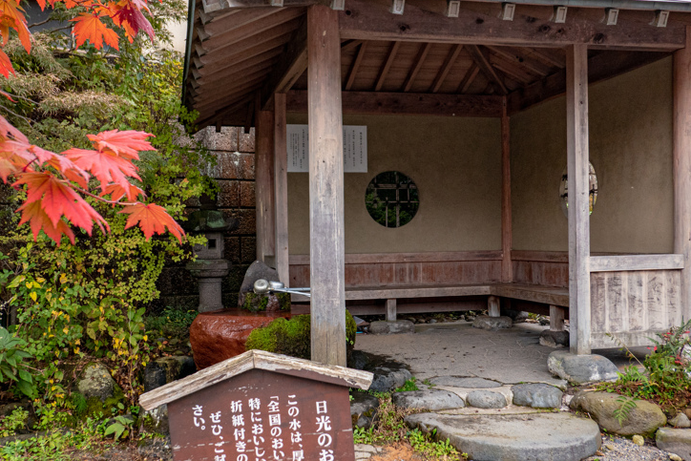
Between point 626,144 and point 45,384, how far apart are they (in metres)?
6.90

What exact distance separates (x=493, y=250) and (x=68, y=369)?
6433mm

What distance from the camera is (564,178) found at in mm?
7248

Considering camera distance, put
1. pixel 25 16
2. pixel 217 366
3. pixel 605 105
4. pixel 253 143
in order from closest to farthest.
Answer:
pixel 217 366 → pixel 25 16 → pixel 605 105 → pixel 253 143

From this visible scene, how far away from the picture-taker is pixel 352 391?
4.66 metres

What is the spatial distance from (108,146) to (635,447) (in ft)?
14.3

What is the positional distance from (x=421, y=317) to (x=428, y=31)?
489 centimetres

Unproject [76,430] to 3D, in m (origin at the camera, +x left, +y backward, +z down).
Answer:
(2.34, -4.32, 1.74)

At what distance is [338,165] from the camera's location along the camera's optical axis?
452 centimetres

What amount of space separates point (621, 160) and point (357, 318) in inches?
161

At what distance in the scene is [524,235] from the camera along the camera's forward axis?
8376 mm

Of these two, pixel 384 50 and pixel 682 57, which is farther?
pixel 384 50

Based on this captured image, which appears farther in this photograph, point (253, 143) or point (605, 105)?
point (253, 143)

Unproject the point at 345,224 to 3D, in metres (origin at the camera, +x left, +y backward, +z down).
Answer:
(0.01, -8.12, -0.08)

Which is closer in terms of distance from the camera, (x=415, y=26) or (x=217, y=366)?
(x=217, y=366)

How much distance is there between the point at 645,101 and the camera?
6.38m

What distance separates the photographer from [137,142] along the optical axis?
190cm

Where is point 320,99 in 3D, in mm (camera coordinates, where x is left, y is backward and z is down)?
(225, -4487, -1103)

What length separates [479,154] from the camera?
28.6 feet

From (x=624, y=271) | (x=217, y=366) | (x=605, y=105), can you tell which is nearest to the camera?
(x=217, y=366)

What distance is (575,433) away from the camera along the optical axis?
159 inches

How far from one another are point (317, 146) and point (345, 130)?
12.0 feet

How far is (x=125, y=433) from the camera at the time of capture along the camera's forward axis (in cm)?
429
